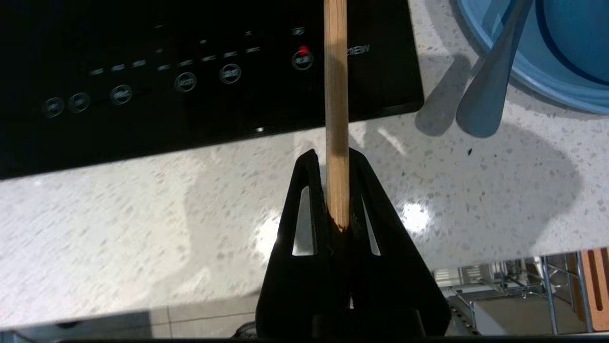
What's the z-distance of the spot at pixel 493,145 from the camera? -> It's roughly 0.184 metres from the lens.
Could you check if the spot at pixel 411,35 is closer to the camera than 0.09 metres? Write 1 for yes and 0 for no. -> 0
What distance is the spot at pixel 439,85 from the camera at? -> Close to 0.190 metres.
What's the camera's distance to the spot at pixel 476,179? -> It's roughly 0.185 metres from the lens.
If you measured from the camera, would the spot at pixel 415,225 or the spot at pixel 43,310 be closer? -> The spot at pixel 415,225 is in front.
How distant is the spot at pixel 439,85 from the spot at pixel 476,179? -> It comes to 0.062 metres.
